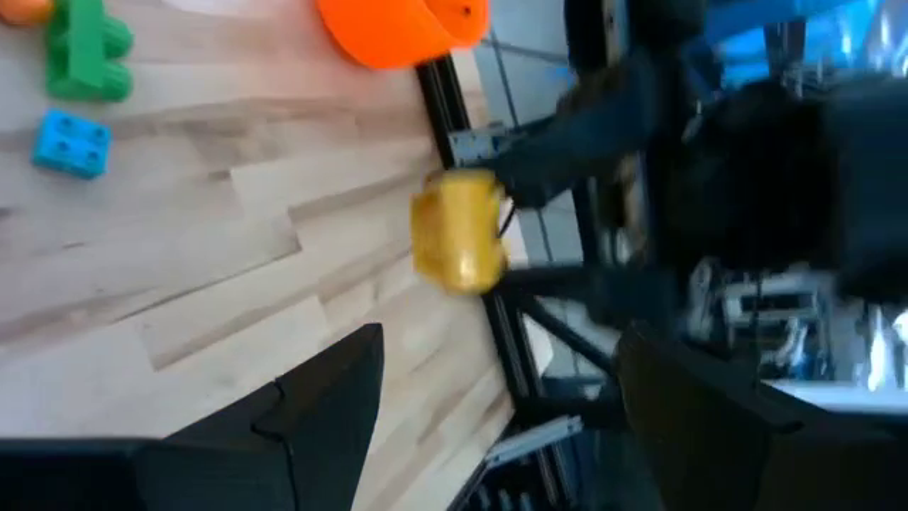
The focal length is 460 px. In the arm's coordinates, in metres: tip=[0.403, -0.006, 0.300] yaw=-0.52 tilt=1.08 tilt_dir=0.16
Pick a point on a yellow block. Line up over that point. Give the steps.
Yellow block: pixel (457, 232)
Where the gripper would land: (62, 358)
Offset right in the image ~ 0.024 m
Offset up in the image ~ 0.038 m
Image right, in the arm's axes = (cos(yaw), sin(yaw)) = (cos(-0.52), sin(-0.52)) = (0.868, -0.497)
Image up, in the arm's axes = (-sin(yaw), cos(yaw)) = (0.497, 0.868)
Move = offset right * image right + offset up * image up = 0.024 * (0.868, -0.497) + 0.038 * (0.497, 0.868) = (0.040, 0.021) m
New position = tip + move = (0.403, -0.006) + (0.040, 0.021) = (0.443, 0.015) m
Distance to move = sqrt(0.040**2 + 0.021**2) = 0.045 m
Lined up before the move (within 0.02 m)? 0.045 >= 0.02, so no
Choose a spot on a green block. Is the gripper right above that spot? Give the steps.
Green block: pixel (87, 51)
Where the gripper would land: (62, 358)
Offset right in the image ~ -0.025 m, ignoring height (the point only appears right of the landing spot because of the viewpoint)
Offset up in the image ~ 0.189 m
Image right, in the arm's axes = (cos(yaw), sin(yaw)) = (cos(-0.52), sin(-0.52)) = (0.868, -0.497)
Image up, in the arm's axes = (-sin(yaw), cos(yaw)) = (0.497, 0.868)
Move = offset right * image right + offset up * image up = -0.025 * (0.868, -0.497) + 0.189 * (0.497, 0.868) = (0.072, 0.176) m
New position = tip + move = (0.403, -0.006) + (0.072, 0.176) = (0.475, 0.170) m
Distance to move = sqrt(0.072**2 + 0.176**2) = 0.190 m
Lined up (within 0.02 m)? 0.190 >= 0.02, so no
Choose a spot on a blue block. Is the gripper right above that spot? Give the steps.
Blue block: pixel (71, 142)
Where the gripper would land: (62, 358)
Offset right in the image ~ -0.021 m
Offset up in the image ~ 0.132 m
Image right, in the arm's axes = (cos(yaw), sin(yaw)) = (cos(-0.52), sin(-0.52)) = (0.868, -0.497)
Image up, in the arm's axes = (-sin(yaw), cos(yaw)) = (0.497, 0.868)
Move = offset right * image right + offset up * image up = -0.021 * (0.868, -0.497) + 0.132 * (0.497, 0.868) = (0.047, 0.125) m
New position = tip + move = (0.403, -0.006) + (0.047, 0.125) = (0.450, 0.119) m
Distance to move = sqrt(0.047**2 + 0.125**2) = 0.134 m
Lined up (within 0.02 m)? 0.134 >= 0.02, so no
